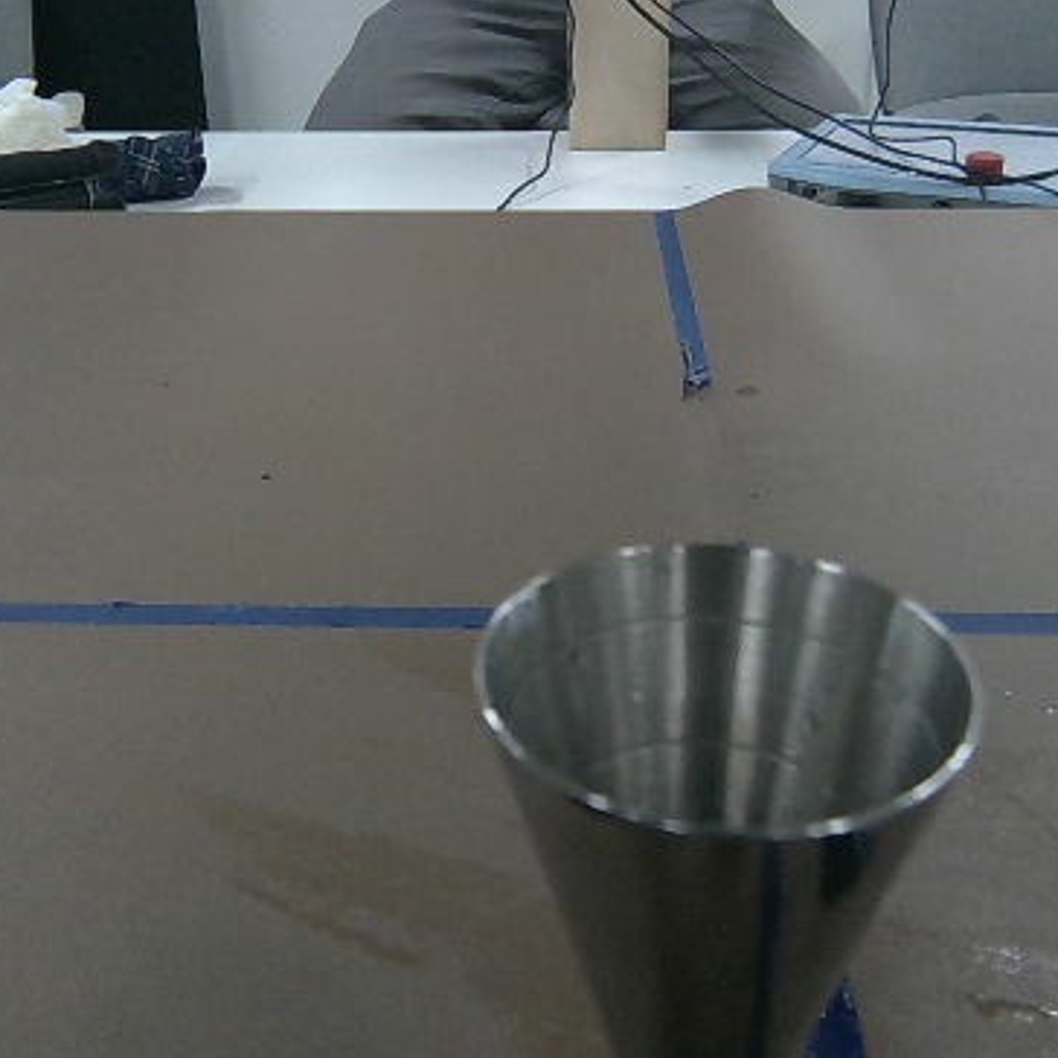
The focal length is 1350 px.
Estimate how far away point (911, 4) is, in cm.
201.3
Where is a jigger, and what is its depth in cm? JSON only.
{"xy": [733, 728], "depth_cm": 15.4}
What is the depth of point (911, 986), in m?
0.243
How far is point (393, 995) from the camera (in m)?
0.244
